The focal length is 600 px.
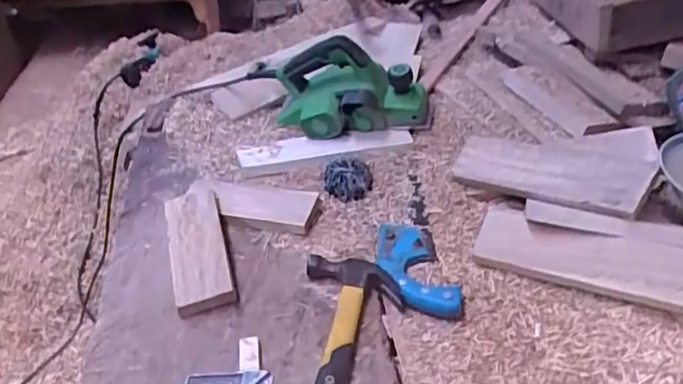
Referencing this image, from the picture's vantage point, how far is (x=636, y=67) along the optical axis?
92.4 centimetres

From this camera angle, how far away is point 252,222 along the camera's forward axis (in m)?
0.818

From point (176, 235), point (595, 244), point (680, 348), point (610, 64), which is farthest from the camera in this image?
point (610, 64)

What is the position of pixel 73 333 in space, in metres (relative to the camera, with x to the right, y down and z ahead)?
(-0.625, 0.329, 1.391)

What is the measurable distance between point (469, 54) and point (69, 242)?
0.987 metres

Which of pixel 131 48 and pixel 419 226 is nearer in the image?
pixel 419 226

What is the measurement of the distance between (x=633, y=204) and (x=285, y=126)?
519 mm

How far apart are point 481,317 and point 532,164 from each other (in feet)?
0.713

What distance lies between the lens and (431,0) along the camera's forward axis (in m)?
1.336

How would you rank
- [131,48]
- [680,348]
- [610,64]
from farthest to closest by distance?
[131,48] → [610,64] → [680,348]

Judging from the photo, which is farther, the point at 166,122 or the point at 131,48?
the point at 131,48

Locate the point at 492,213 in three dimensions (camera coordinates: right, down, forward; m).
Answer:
(0.205, 0.029, 0.808)

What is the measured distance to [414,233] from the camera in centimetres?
81.6

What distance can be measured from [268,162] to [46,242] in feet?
2.622

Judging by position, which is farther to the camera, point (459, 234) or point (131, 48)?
point (131, 48)

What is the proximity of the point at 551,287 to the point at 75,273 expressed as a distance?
1095 millimetres

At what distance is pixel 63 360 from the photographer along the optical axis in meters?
1.407

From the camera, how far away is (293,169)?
2.981 feet

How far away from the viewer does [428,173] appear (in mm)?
903

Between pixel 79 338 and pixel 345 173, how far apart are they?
2.884 ft

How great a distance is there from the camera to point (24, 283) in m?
1.391

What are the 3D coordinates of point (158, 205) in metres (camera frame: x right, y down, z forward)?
(-0.269, 0.020, 0.877)

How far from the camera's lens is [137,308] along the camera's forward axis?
74.1 cm
